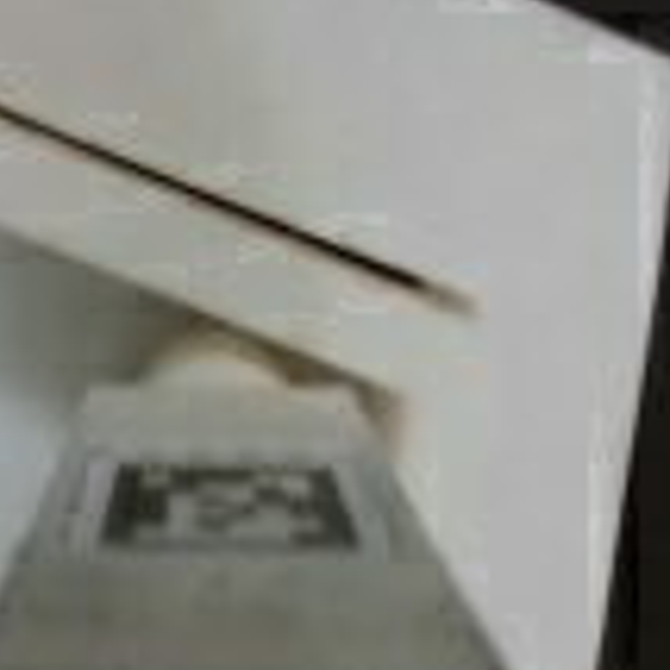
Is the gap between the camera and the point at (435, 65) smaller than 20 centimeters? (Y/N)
Y.
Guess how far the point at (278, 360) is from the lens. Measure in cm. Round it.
12 centimeters.
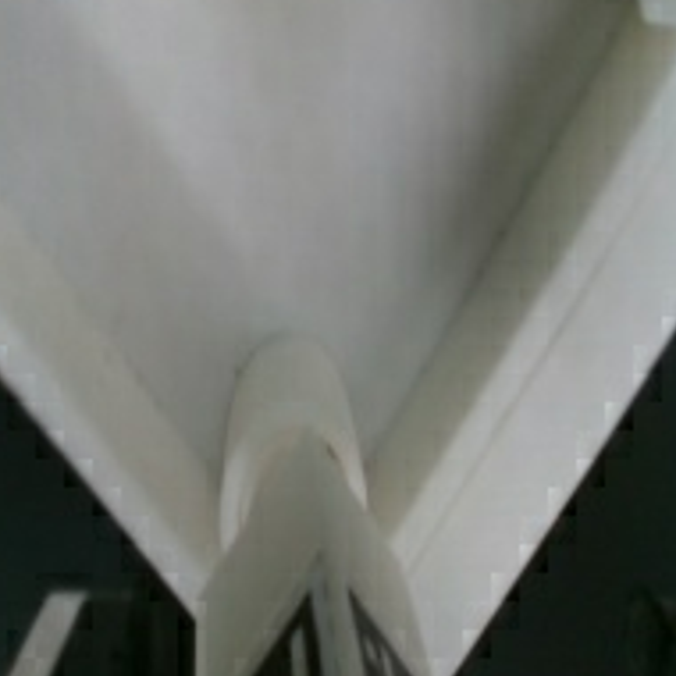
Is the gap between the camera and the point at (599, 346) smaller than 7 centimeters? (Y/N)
N.
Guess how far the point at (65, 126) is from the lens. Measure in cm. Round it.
13 centimeters.
